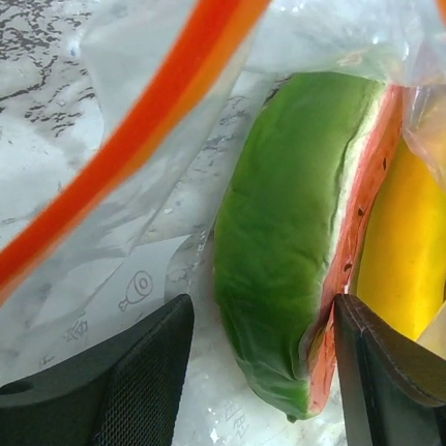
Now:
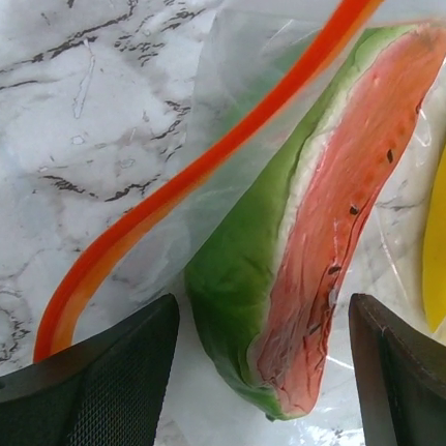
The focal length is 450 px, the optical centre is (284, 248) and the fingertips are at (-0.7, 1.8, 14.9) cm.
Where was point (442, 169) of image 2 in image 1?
[374, 219]
